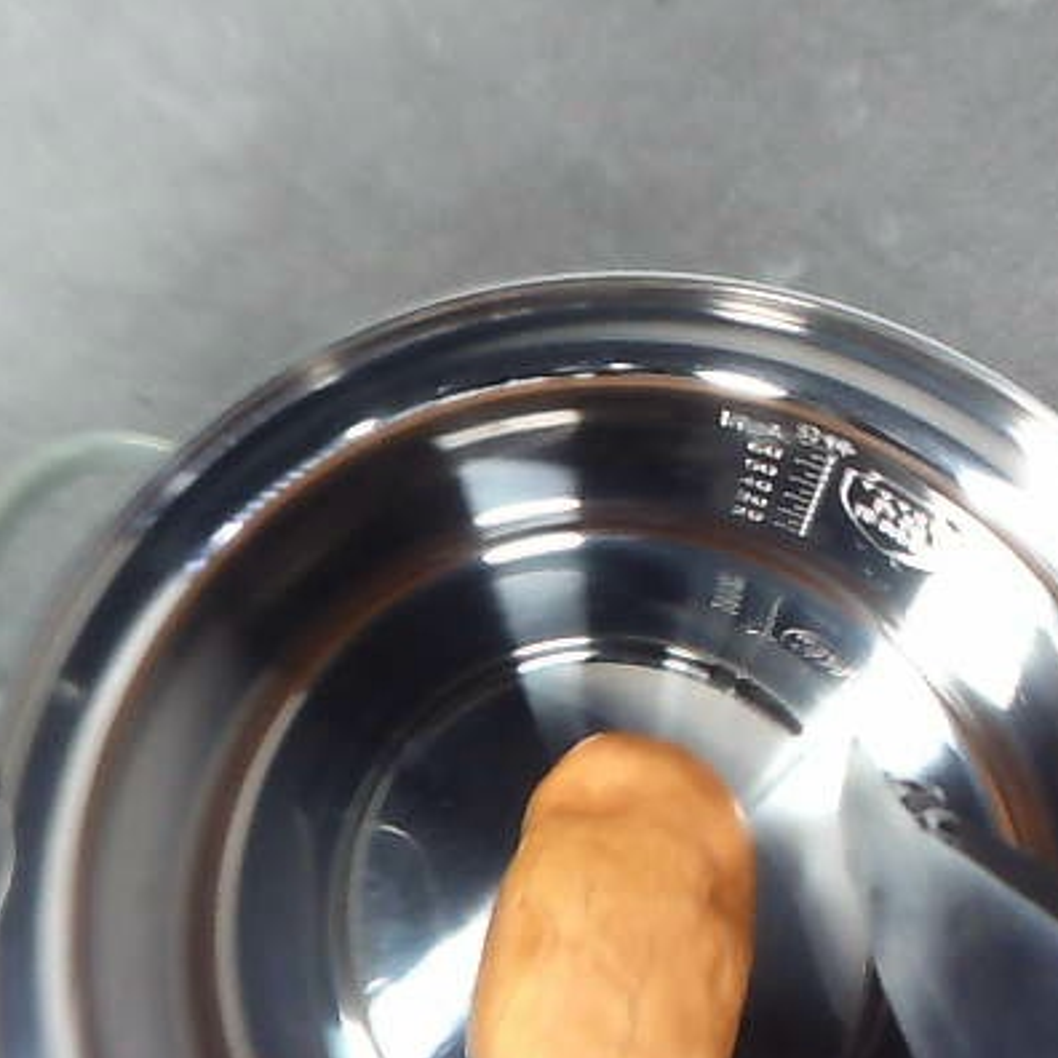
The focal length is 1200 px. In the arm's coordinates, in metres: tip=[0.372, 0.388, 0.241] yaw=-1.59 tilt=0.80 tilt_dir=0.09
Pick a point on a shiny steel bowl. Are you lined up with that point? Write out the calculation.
Shiny steel bowl: pixel (738, 519)
Going straight down, the gripper lands at: (496, 942)
Gap right in the picture ≈ 0.058 m
Gap up in the picture ≈ 0.095 m
Picture right, in the arm's axes = (cos(yaw), sin(yaw)) = (cos(-1.59), sin(-1.59)) = (-0.019, -1.000)
Picture up, in the arm's axes = (-sin(yaw), cos(yaw)) = (1.000, -0.019)
Move = gap right * picture right + gap up * picture up = 0.058 * (-0.019, -1.000) + 0.095 * (1.000, -0.019) = (0.094, -0.060) m
Goal = tip + move = (0.372, 0.388) + (0.094, -0.060) = (0.466, 0.328) m
Length of the move = sqrt(0.094^2 + (-0.060)^2) = 0.112 m
Lined up (within 0.02 m)? 0.112 >= 0.02, so no
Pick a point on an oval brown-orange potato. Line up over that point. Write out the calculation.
Oval brown-orange potato: pixel (618, 944)
Going straight down, the gripper lands at: (496, 942)
Gap right in the picture ≈ 0.024 m
Gap up in the picture ≈ -0.002 m
Picture right, in the arm's axes = (cos(yaw), sin(yaw)) = (cos(-1.59), sin(-1.59)) = (-0.019, -1.000)
Picture up, in the arm's axes = (-sin(yaw), cos(yaw)) = (1.000, -0.019)
Move = gap right * picture right + gap up * picture up = 0.024 * (-0.019, -1.000) + (-0.002) * (1.000, -0.019) = (-0.002, -0.024) m
Goal = tip + move = (0.372, 0.388) + (-0.002, -0.024) = (0.370, 0.364) m
Length of the move = sqrt((-0.002)^2 + (-0.024)^2) = 0.024 m
Lined up already (within 0.02 m)? 0.024 >= 0.02, so no
